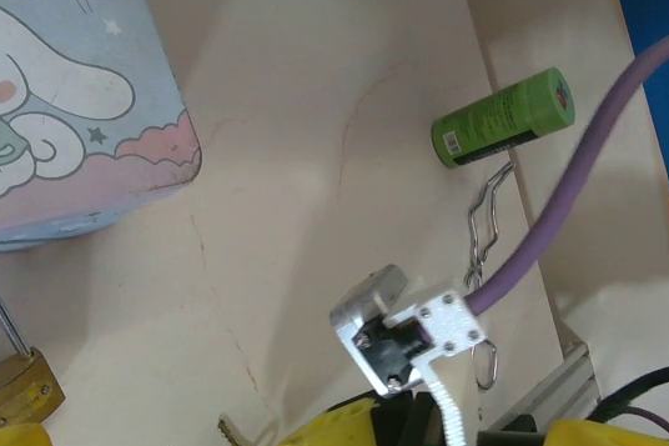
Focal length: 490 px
which is further from the gripper's fingertips, the brass padlock or the small green tube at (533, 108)? give the object's name.
Answer: the small green tube
If the small green tube were picked up and set down at the pastel blue cartoon box at (40, 121), which way would it have moved across the image: left or right?
Answer: left
Down or up in the image: which way moves the gripper away from the pastel blue cartoon box at (40, 121)?
Answer: down
The pastel blue cartoon box at (40, 121) stays put while the small green tube is moved to it. Is that move closer to the camera or farther from the camera?
Answer: closer
